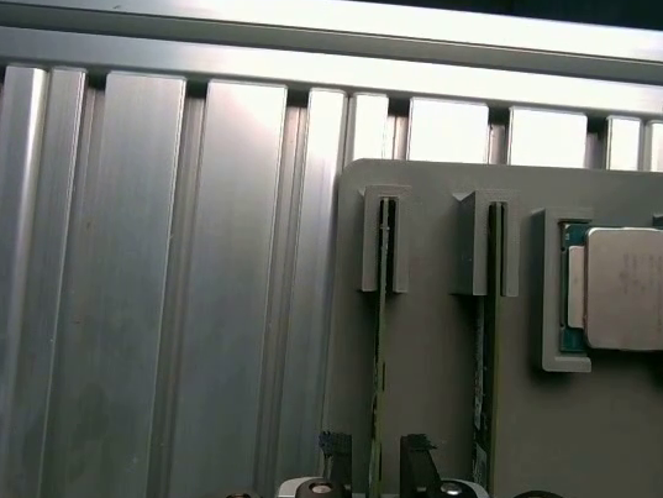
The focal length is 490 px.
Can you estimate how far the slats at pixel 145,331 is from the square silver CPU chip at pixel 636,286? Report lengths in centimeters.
~18.0 cm
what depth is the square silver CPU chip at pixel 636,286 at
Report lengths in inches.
~6.4 in
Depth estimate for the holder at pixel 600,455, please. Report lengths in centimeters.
~17.3 cm
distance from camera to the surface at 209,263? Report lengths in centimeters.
~18.9 cm
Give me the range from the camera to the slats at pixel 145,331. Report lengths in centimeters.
~18.7 cm
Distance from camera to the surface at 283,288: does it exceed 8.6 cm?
yes
